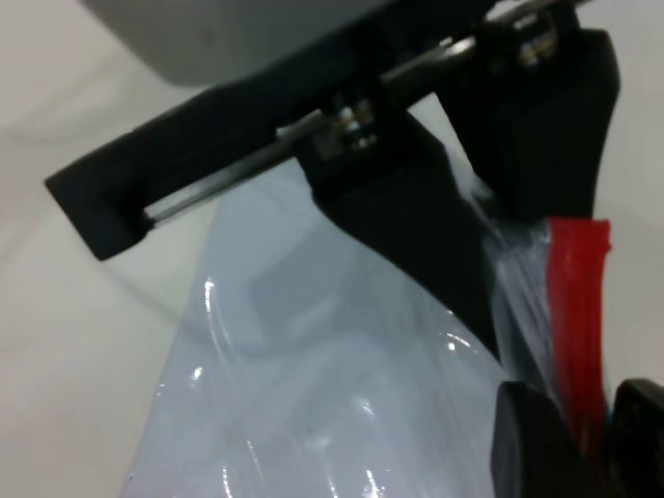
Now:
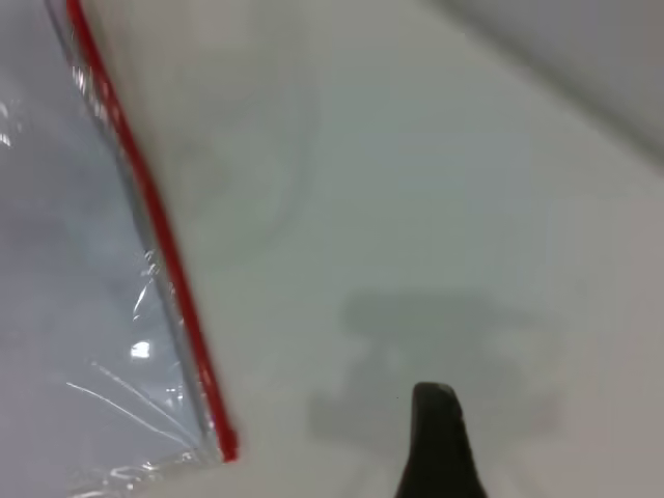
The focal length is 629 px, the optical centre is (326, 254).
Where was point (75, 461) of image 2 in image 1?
out of view
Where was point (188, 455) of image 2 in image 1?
out of view
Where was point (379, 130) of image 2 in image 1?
out of view
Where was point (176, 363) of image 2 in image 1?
out of view
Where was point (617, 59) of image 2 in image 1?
out of view
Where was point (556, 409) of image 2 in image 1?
out of view
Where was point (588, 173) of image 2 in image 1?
out of view
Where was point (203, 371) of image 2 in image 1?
out of view
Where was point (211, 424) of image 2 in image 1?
out of view
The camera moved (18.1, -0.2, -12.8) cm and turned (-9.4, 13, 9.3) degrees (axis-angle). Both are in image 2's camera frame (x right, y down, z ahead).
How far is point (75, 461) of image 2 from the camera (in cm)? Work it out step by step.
In image 1: out of view, so can't triangulate
Depth ≈ 39.8 cm
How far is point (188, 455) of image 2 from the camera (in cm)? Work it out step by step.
In image 1: out of view, so can't triangulate
Depth ≈ 40.3 cm
